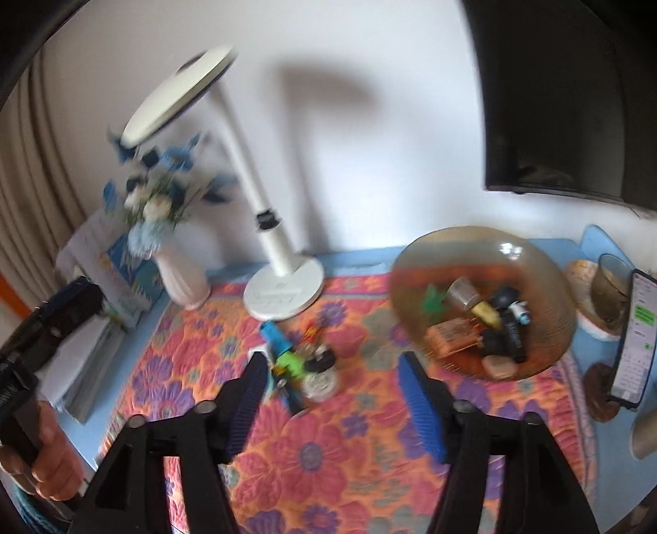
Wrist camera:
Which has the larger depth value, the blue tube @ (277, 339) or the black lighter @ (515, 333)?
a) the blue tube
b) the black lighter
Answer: a)
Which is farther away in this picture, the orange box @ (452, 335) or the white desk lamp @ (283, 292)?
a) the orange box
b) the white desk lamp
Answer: b)
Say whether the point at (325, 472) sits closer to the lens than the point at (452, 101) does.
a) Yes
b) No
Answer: a)
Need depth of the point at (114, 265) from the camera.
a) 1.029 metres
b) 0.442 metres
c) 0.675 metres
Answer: b)
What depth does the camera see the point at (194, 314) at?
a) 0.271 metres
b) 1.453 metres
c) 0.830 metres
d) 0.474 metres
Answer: d)
